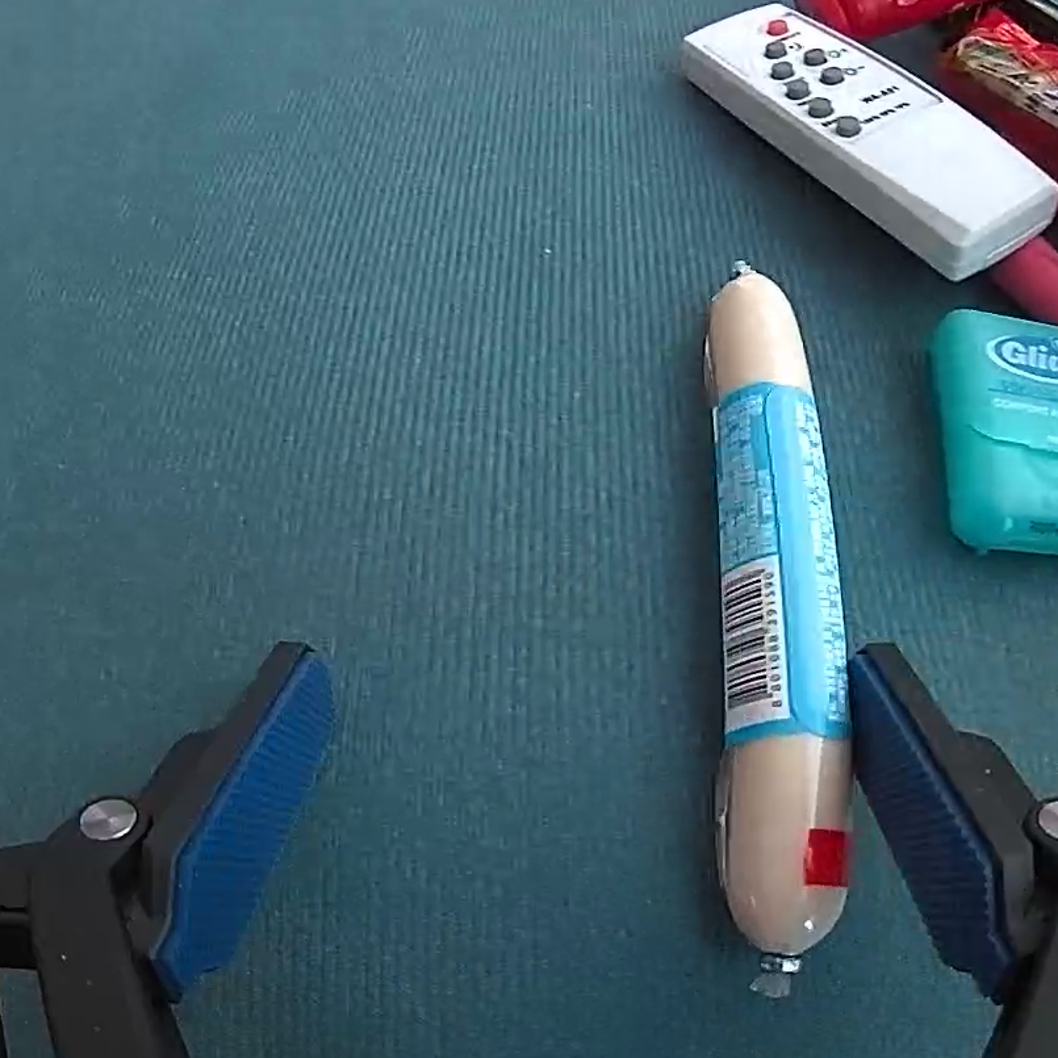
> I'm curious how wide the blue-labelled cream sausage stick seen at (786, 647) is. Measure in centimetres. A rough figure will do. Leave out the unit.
2
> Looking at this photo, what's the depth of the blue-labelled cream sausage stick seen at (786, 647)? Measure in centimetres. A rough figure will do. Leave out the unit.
11
